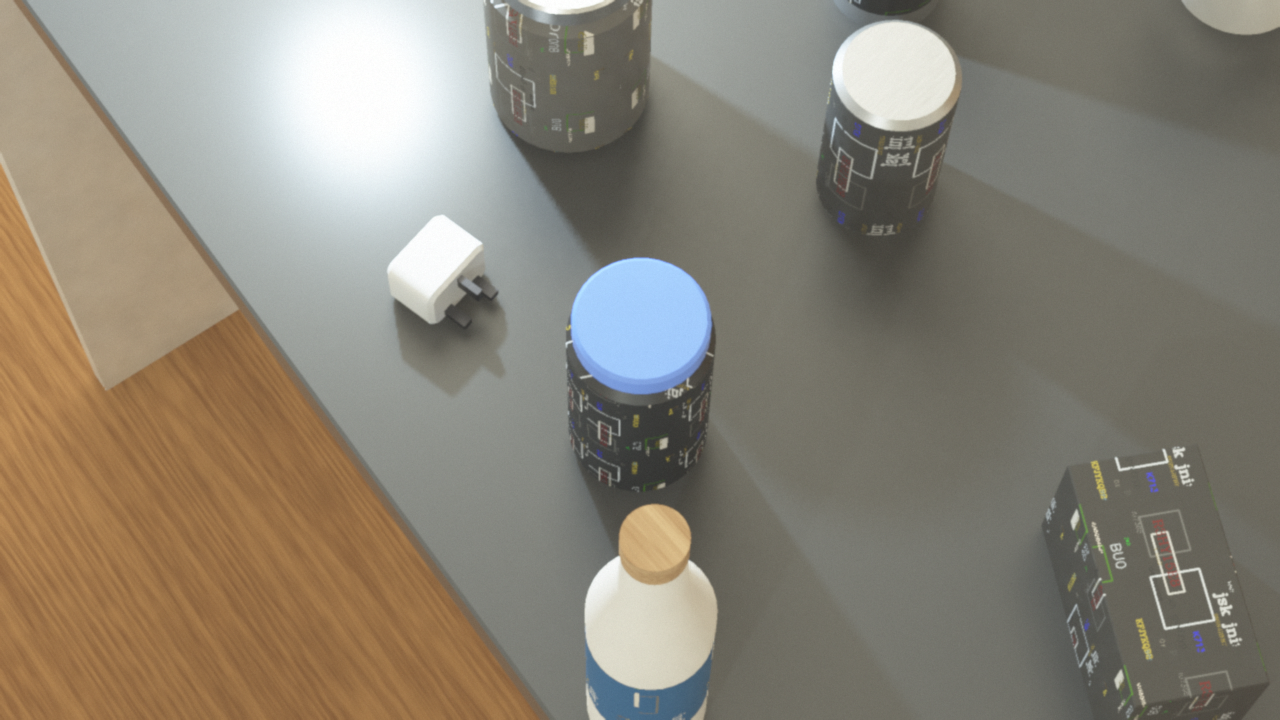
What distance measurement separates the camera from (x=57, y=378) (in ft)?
7.623

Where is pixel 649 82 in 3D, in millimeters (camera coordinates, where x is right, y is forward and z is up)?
(5, 1395, 155)

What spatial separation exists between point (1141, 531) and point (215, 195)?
53.3 centimetres

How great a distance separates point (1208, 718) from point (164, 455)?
1.293 m

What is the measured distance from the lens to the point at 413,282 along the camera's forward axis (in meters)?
1.316

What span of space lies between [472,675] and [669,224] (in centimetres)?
92.4

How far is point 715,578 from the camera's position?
128.4 centimetres

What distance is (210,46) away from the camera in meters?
1.414

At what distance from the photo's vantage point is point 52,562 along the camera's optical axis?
88.48 inches

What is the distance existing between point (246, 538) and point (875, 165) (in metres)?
1.108

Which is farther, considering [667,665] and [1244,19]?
[1244,19]

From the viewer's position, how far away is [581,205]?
1374 millimetres

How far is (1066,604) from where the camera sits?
1272 millimetres

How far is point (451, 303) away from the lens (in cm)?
133.9

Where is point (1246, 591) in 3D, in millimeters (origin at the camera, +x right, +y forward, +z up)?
(312, 1285, -119)

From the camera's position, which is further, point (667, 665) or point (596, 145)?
point (596, 145)

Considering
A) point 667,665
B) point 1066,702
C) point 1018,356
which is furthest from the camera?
point 1018,356

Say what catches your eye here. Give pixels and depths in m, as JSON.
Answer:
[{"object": "plug", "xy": [440, 272], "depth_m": 1.318}, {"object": "bottle", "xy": [650, 625], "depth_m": 1.094}]
